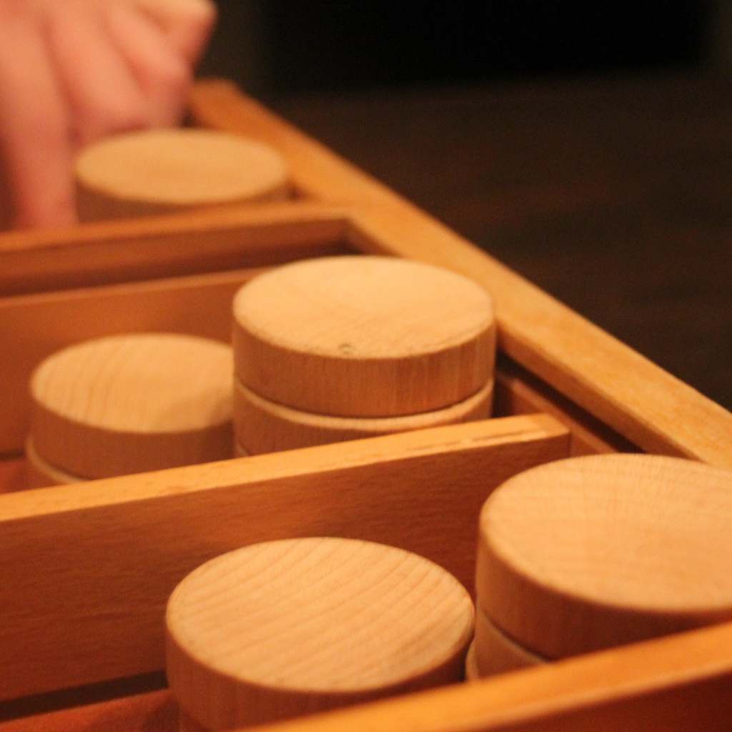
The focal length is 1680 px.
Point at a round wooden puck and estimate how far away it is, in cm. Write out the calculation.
Position in the image: (363, 337)
Opposite edges: (234, 334), (495, 339)
Span in pixels = sqrt((495 - 234)^2 + (339 - 334)^2) = 261 px
Actual span: about 5.2 cm
Depth = focal length * actual span / span in pixels = 1680 * 5.2 / 261 = 33.5 cm
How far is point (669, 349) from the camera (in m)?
0.400
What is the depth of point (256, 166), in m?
0.473
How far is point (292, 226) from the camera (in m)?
0.434
